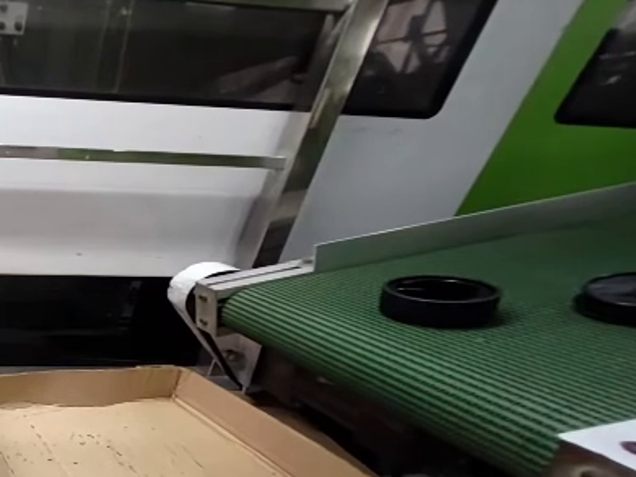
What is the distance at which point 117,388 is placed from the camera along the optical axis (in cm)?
65.9

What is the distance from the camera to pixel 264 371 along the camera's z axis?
0.747 metres

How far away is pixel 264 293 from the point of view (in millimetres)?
629

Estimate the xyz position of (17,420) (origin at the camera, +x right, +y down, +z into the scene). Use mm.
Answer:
(-279, 273, 529)

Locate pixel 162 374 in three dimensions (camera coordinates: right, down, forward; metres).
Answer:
(-0.154, 0.228, 0.707)

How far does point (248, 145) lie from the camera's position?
0.770 metres

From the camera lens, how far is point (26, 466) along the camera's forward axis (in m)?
0.455

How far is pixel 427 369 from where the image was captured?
1.622 feet

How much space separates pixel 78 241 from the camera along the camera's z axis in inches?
27.49

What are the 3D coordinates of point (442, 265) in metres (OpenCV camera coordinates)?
(0.109, 0.038, 0.704)

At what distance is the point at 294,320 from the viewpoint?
576 millimetres

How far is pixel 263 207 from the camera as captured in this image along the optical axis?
0.827 metres
